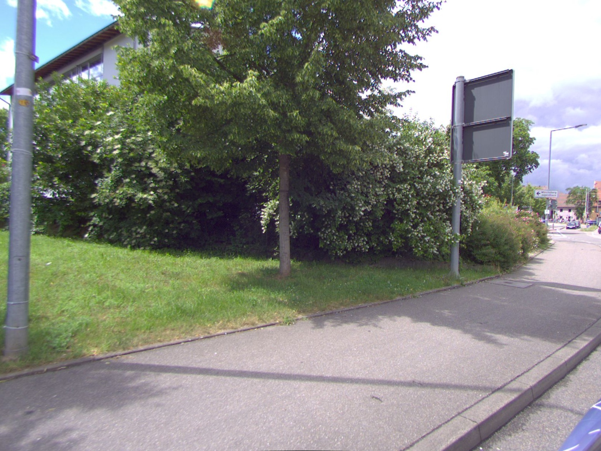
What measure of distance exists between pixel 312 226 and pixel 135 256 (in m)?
4.55

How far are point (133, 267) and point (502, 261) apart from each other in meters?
9.48

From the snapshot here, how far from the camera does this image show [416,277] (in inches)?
315

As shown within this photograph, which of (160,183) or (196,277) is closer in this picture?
(196,277)

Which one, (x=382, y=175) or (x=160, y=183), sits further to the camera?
(x=160, y=183)

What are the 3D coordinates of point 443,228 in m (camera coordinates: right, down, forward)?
(3.32, 0.06, 8.61)

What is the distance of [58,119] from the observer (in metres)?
11.0

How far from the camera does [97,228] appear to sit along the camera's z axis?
12.7 meters

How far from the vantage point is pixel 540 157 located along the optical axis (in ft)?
180

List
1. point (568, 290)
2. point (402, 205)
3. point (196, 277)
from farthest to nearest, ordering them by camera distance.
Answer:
point (402, 205), point (568, 290), point (196, 277)

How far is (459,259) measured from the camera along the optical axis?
1027cm

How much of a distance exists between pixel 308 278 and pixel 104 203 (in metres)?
6.58

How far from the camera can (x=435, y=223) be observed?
9.04m

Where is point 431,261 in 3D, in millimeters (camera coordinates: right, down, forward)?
(3648, 977, 10386)

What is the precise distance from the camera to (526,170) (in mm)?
56217

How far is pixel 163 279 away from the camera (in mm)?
6811

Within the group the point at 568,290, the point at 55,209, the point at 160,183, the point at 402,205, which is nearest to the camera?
the point at 568,290

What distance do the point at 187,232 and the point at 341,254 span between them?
15.5 feet

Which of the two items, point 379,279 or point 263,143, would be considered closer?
point 379,279

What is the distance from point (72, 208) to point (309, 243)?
315 inches

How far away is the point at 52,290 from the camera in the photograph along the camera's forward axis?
558 centimetres

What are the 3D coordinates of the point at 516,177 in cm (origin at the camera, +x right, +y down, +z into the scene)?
(3781, -811, 6465)

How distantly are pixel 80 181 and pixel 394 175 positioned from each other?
9.85 metres
